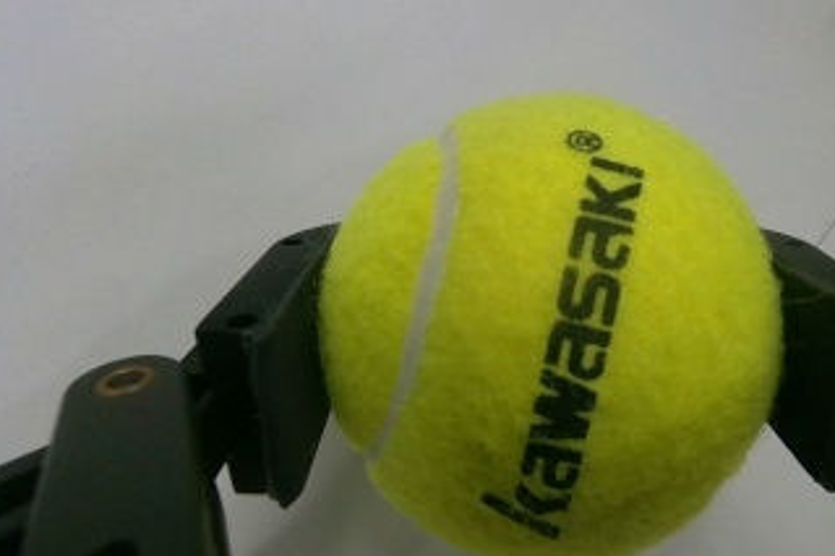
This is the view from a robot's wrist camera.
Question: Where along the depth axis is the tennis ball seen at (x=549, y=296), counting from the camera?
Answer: 6.7cm

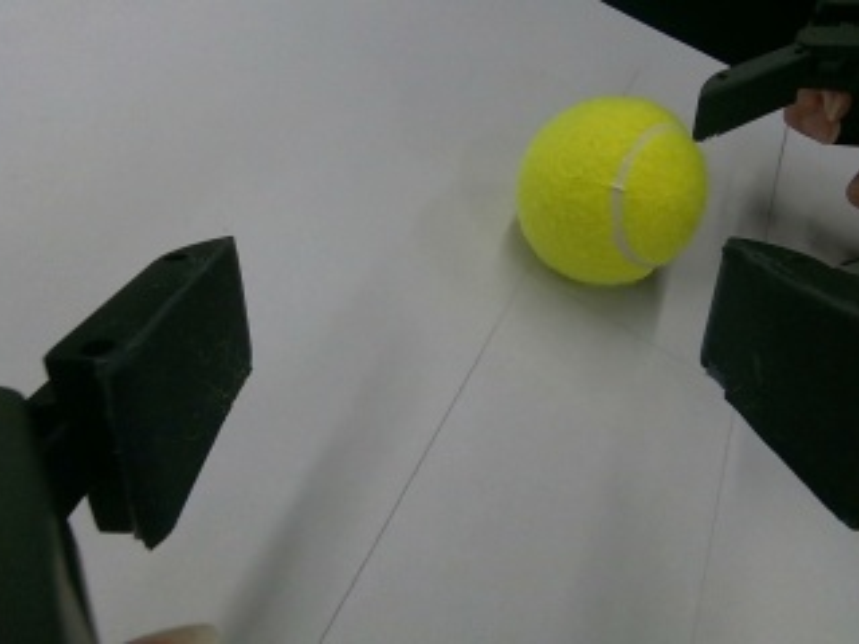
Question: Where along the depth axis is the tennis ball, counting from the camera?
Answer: 18.3cm

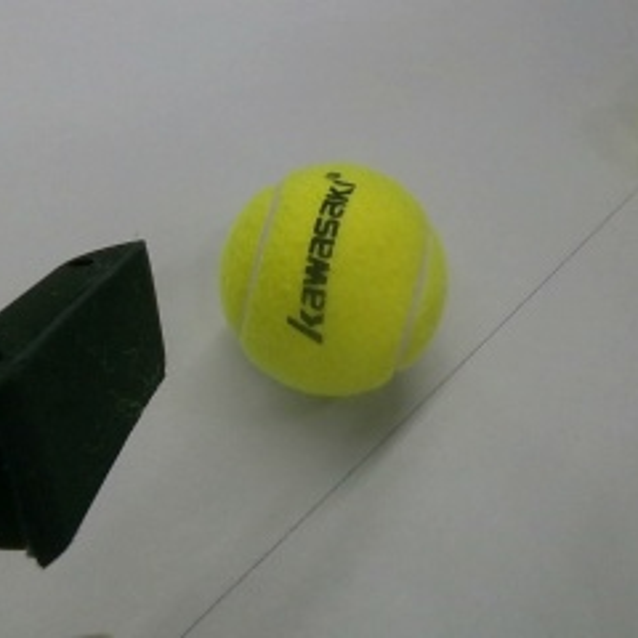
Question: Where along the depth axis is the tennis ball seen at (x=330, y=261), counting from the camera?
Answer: 13.9cm

